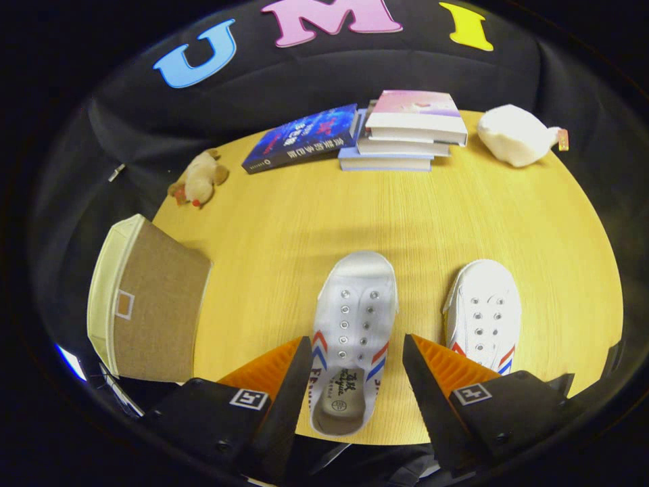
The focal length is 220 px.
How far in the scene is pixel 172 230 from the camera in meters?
0.507

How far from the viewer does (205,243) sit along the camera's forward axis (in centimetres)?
42.0

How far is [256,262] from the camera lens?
34.3 centimetres

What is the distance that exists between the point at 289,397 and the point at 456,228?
0.292 metres

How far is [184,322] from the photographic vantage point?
29.6 cm

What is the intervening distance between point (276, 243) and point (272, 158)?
0.224m

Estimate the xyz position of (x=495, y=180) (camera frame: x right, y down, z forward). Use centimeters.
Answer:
(28.5, -13.0, 28.1)

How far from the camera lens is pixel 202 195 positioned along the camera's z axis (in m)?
0.475

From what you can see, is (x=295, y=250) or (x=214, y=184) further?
(x=214, y=184)

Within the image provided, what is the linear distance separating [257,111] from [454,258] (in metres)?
0.766

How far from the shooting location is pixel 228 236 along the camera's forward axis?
1.319 ft

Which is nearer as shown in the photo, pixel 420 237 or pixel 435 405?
pixel 435 405

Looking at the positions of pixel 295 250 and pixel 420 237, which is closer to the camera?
pixel 420 237

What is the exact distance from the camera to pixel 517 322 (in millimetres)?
144

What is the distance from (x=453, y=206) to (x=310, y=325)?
0.908 ft

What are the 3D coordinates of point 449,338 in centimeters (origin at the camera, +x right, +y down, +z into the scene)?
(11.8, 10.6, 17.1)

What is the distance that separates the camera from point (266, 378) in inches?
3.52

